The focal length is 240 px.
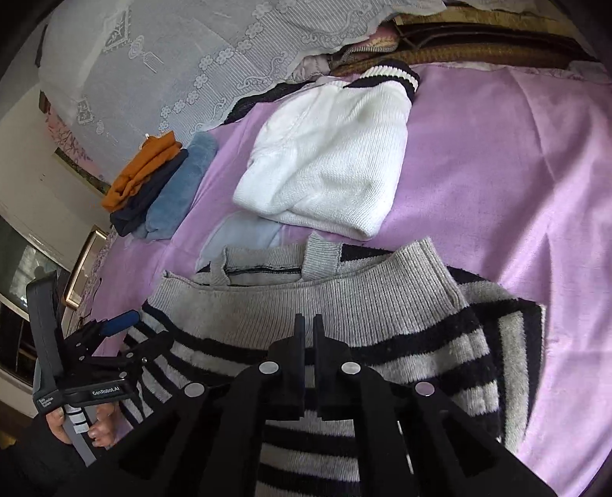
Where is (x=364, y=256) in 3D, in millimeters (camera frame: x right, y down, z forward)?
(43, 6, 171)

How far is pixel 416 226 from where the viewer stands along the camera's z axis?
0.572ft

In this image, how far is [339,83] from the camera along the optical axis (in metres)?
0.282

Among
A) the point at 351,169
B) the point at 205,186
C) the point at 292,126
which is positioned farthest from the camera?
the point at 205,186

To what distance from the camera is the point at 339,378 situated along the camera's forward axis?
0.246ft

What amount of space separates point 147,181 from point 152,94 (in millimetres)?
416

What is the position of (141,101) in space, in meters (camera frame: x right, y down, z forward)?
(-0.542, -0.497, 0.535)

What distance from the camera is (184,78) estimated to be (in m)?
0.480

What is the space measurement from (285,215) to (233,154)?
29.9 cm

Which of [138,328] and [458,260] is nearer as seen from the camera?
[458,260]

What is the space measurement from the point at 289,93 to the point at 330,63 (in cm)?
13.5

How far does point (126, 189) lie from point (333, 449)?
18.86 inches

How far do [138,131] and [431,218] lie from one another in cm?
94.4

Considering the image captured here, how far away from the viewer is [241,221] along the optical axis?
0.996 feet

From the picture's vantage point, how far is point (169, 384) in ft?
0.598

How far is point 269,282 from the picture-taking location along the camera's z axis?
0.670ft

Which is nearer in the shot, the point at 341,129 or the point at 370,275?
the point at 370,275

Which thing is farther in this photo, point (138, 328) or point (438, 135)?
point (138, 328)

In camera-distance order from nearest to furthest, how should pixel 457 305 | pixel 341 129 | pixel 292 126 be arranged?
pixel 457 305 < pixel 341 129 < pixel 292 126

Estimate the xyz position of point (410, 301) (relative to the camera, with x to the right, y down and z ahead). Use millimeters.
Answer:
(61, 30, 128)

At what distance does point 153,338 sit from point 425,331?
0.682 ft

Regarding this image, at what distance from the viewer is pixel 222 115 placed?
0.565 metres

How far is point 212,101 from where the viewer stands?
0.545m
